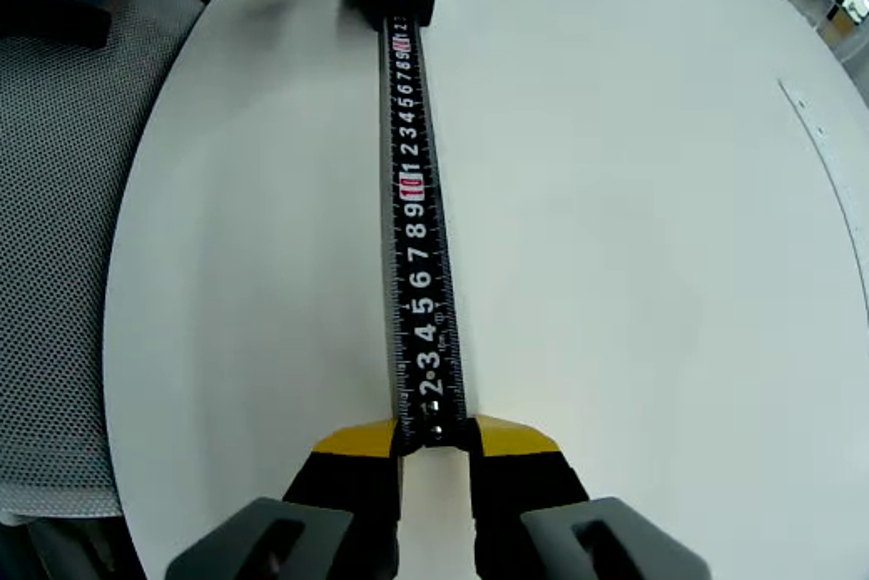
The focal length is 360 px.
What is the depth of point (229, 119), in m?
0.179
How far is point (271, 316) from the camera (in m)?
0.141
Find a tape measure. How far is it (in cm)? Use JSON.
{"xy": [425, 348], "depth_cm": 12.2}
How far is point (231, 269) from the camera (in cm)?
14.8
